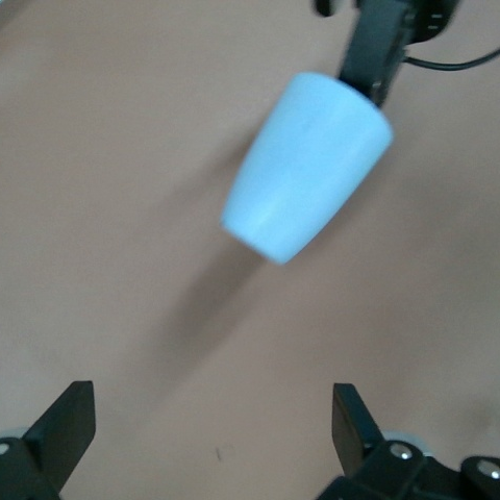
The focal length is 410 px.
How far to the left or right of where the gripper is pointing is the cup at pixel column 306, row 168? 6 centimetres to the right
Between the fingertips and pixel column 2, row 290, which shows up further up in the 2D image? pixel column 2, row 290
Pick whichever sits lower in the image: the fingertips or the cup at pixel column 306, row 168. the fingertips
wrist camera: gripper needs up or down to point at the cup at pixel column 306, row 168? up
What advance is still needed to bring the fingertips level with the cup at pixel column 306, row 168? 15 centimetres
